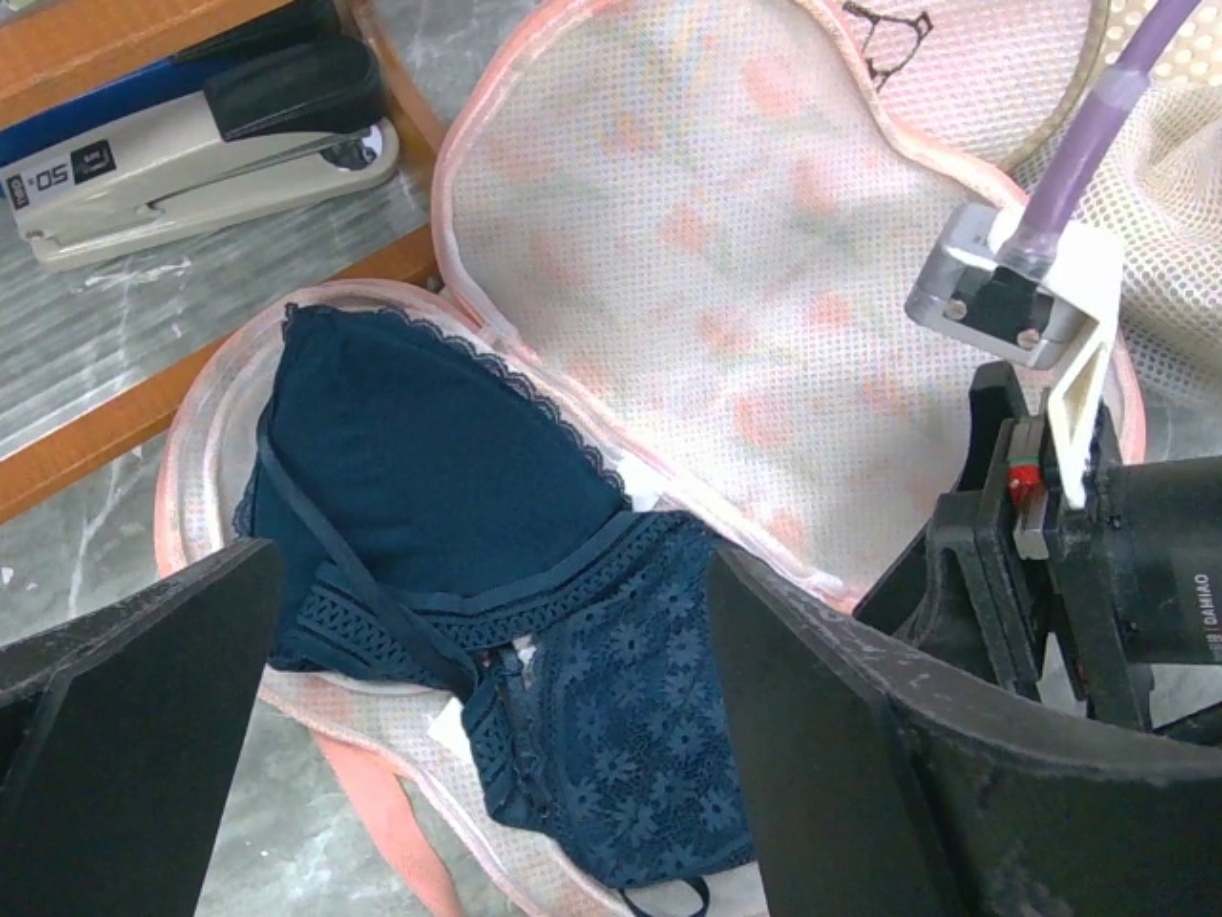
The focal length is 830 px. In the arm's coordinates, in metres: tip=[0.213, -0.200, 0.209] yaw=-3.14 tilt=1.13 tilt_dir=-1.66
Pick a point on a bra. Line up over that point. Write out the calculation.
Bra: pixel (482, 516)
Spot straight below the gripper: (420, 608)
Error right in the image: about 0.023 m
Error up in the image: about 0.036 m
Image right, in the arm's axes = (cos(yaw), sin(yaw)) = (cos(-3.14), sin(-3.14)) = (-1.000, -0.002)
Image up, in the arm's axes = (-sin(yaw), cos(yaw)) = (0.002, -1.000)
Move = error right * image right + error up * image up = 0.023 * (-1.000, -0.002) + 0.036 * (0.002, -1.000) = (-0.023, -0.036) m
New position = tip + move = (0.213, -0.200) + (-0.023, -0.036) = (0.190, -0.236) m
Distance to move = sqrt((-0.023)^2 + (-0.036)^2) = 0.043 m
Lined up already (within 0.02 m)? 0.043 >= 0.02, so no
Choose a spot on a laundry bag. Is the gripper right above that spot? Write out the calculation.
Laundry bag: pixel (711, 249)
Spot straight below the gripper: (420, 608)
Error right in the image: about 0.113 m
Error up in the image: about 0.150 m
Image right, in the arm's axes = (cos(yaw), sin(yaw)) = (cos(-3.14), sin(-3.14)) = (-1.000, -0.002)
Image up, in the arm's axes = (-sin(yaw), cos(yaw)) = (0.002, -1.000)
Move = error right * image right + error up * image up = 0.113 * (-1.000, -0.002) + 0.150 * (0.002, -1.000) = (-0.113, -0.150) m
New position = tip + move = (0.213, -0.200) + (-0.113, -0.150) = (0.100, -0.350) m
Distance to move = sqrt((-0.113)^2 + (-0.150)^2) = 0.188 m
Lined up (within 0.02 m)? 0.188 >= 0.02, so no
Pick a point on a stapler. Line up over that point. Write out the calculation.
Stapler: pixel (195, 144)
Spot straight below the gripper: (420, 608)
Error right in the image: about -0.091 m
Error up in the image: about 0.163 m
Image right, in the arm's axes = (cos(yaw), sin(yaw)) = (cos(-3.14), sin(-3.14)) = (-1.000, -0.002)
Image up, in the arm's axes = (-sin(yaw), cos(yaw)) = (0.002, -1.000)
Move = error right * image right + error up * image up = -0.091 * (-1.000, -0.002) + 0.163 * (0.002, -1.000) = (0.091, -0.163) m
New position = tip + move = (0.213, -0.200) + (0.091, -0.163) = (0.304, -0.363) m
Distance to move = sqrt(0.091^2 + (-0.163)^2) = 0.187 m
Lined up already (within 0.02 m)? 0.187 >= 0.02, so no
